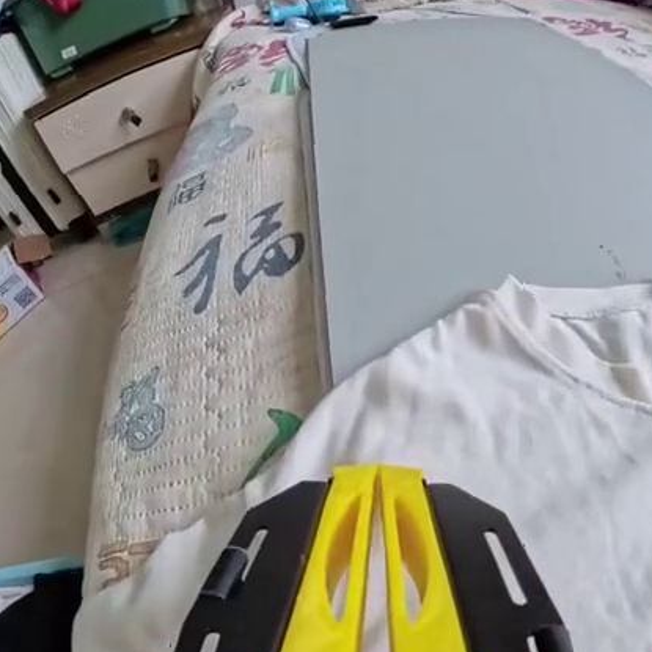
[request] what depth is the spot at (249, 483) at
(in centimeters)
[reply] ~21.0 centimetres
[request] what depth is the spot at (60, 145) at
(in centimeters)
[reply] ~115.9 centimetres
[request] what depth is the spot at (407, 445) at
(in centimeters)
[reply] ~19.7 centimetres
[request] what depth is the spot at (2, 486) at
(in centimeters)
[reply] ~93.5 centimetres
